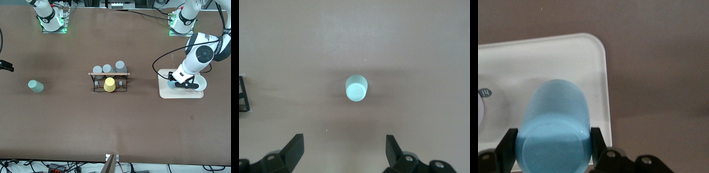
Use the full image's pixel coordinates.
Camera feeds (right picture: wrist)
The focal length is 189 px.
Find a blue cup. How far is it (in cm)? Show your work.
Position in the image: (553, 133)
Edge pixels: (519, 129), (590, 129)
Size in the image = 590 - 519 = 71 px
Real size: about 5.4 cm
Distance = focal length * real size / size in the image = 189 * 5.4 / 71 = 14.4 cm
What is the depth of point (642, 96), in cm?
30.6
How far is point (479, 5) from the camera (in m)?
0.284
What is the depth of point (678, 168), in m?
0.329
